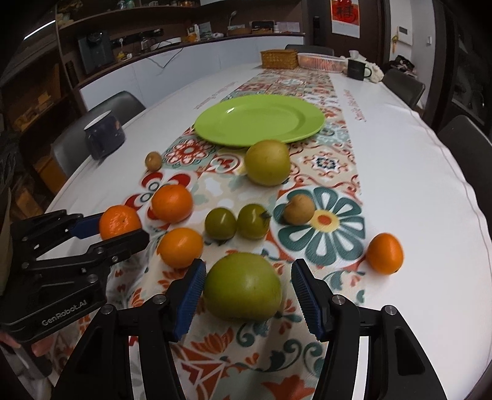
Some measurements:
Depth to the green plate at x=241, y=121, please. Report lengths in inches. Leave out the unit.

12.1

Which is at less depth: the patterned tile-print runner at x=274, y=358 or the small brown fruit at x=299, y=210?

patterned tile-print runner

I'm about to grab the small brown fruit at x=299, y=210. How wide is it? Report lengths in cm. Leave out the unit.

2.4

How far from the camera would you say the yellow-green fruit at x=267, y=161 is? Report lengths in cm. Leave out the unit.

17.3

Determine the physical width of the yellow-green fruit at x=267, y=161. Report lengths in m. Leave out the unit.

0.045

